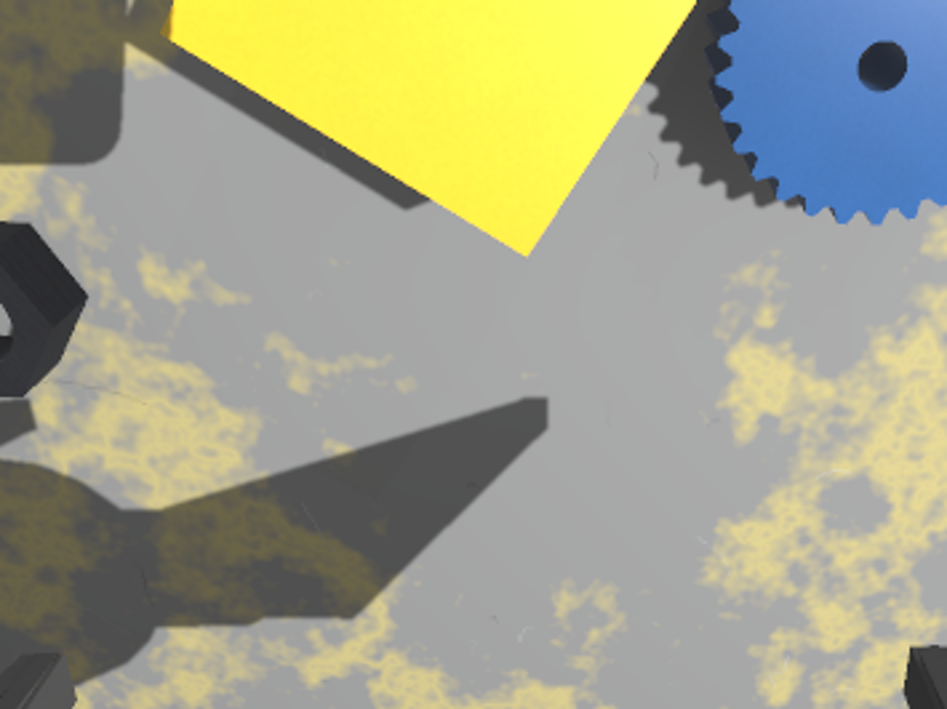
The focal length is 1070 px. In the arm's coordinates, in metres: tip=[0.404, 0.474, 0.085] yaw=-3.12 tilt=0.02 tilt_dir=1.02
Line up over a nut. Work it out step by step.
Nut: at (22, 289)
Going straight down, the gripper lands at: (542, 298)
Offset right in the image ~ -0.081 m
Offset up in the image ~ 0.008 m
Image right, in the arm's axes = (cos(yaw), sin(yaw)) = (cos(-3.12), sin(-3.12)) = (-1.000, -0.022)
Image up, in the arm's axes = (-sin(yaw), cos(yaw)) = (0.022, -1.000)
Move = offset right * image right + offset up * image up = -0.081 * (-1.000, -0.022) + 0.008 * (0.022, -1.000) = (0.081, -0.006) m
Goal = tip + move = (0.404, 0.474) + (0.081, -0.006) = (0.485, 0.468) m
Distance to move = sqrt(0.081**2 + (-0.006)**2) = 0.081 m
Lined up to begin with (within 0.02 m)? 0.081 >= 0.02, so no
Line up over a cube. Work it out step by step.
Cube: at (457, 17)
Going straight down, the gripper lands at: (542, 298)
Offset right in the image ~ -0.006 m
Offset up in the image ~ 0.053 m
Image right, in the arm's axes = (cos(yaw), sin(yaw)) = (cos(-3.12), sin(-3.12)) = (-1.000, -0.022)
Image up, in the arm's axes = (-sin(yaw), cos(yaw)) = (0.022, -1.000)
Move = offset right * image right + offset up * image up = -0.006 * (-1.000, -0.022) + 0.053 * (0.022, -1.000) = (0.007, -0.053) m
Goal = tip + move = (0.404, 0.474) + (0.007, -0.053) = (0.411, 0.421) m
Distance to move = sqrt(0.007**2 + (-0.053)**2) = 0.053 m
Lined up to begin with (within 0.02 m)? 0.053 >= 0.02, so no
